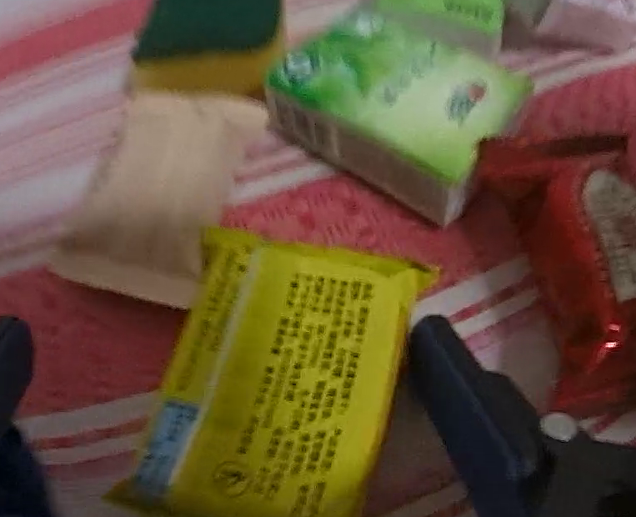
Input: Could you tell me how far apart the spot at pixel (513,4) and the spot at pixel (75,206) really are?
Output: 18.8 centimetres
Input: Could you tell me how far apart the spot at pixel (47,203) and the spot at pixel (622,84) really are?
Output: 23.7 centimetres
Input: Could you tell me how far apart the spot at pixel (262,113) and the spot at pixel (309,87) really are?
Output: 2.8 centimetres
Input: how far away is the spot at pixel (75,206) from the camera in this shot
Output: 16.8 centimetres
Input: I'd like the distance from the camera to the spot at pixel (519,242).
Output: 14.6 centimetres
